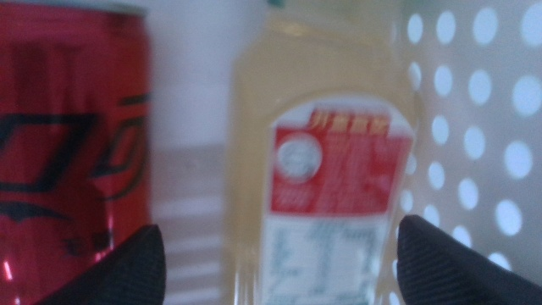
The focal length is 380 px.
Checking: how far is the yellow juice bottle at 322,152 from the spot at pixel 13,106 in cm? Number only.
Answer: 11.9
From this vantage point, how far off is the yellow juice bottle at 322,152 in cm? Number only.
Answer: 15.0
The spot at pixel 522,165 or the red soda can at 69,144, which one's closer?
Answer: spot at pixel 522,165
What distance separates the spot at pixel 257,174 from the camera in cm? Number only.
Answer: 16.1
